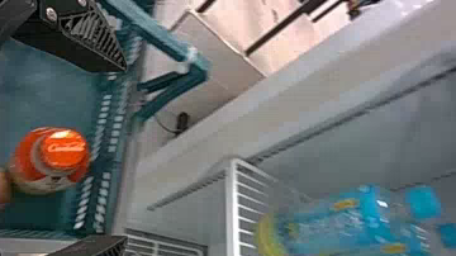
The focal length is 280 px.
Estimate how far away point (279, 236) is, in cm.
34.2
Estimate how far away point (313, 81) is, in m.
0.304
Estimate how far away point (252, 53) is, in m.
1.265
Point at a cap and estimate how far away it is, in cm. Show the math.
Location: (421, 198)
Endpoints: (423, 186), (423, 219)
Size in pixels = 219 - 186 = 33 px
Real size ≈ 3.2 cm
Distance = focal length * real size / size in pixels = 280 * 3.2 / 33 = 27.2 cm
